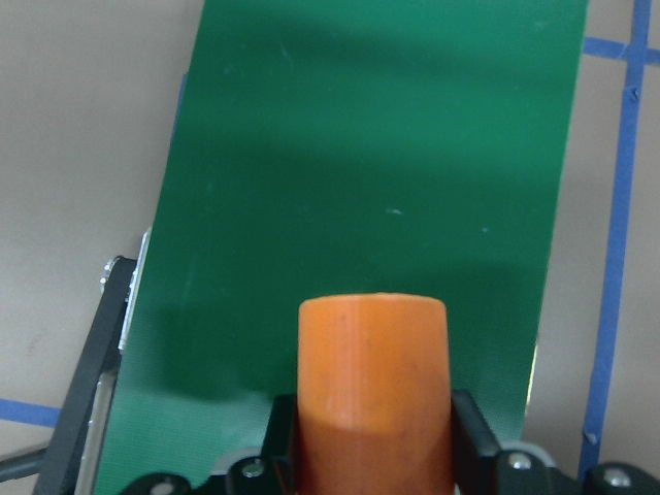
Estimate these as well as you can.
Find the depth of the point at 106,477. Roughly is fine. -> about 17 centimeters
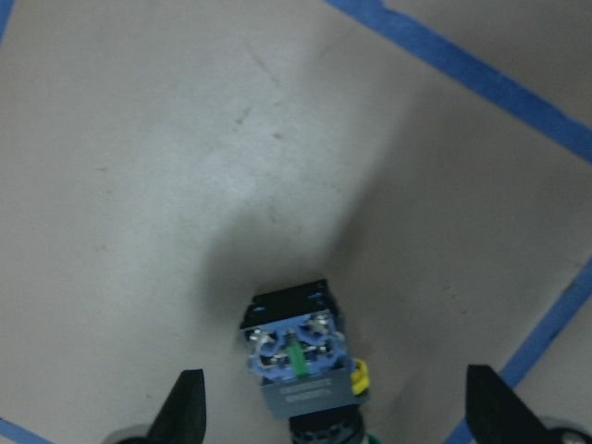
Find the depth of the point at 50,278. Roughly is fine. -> about 18 centimeters
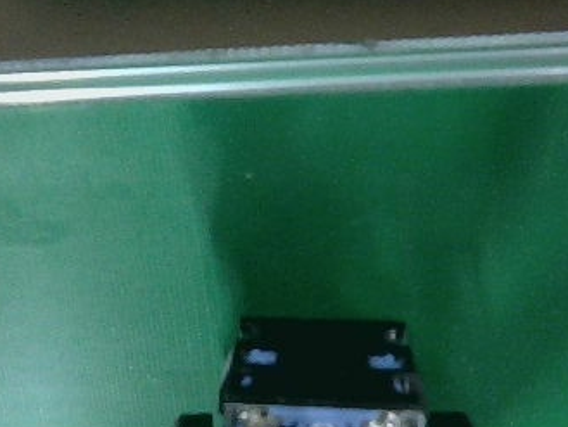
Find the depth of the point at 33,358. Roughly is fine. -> about 16 centimeters
